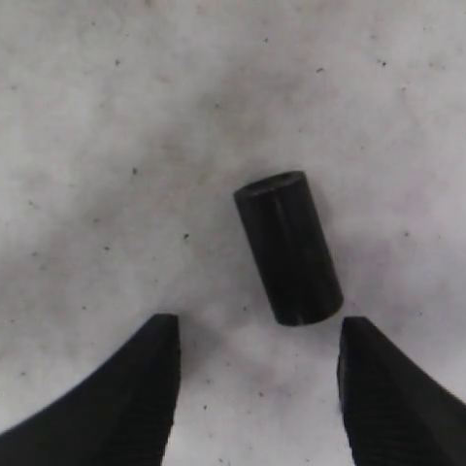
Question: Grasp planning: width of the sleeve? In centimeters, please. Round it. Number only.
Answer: 2

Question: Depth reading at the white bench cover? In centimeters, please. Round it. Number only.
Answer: 11

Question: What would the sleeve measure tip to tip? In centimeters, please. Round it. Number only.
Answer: 4

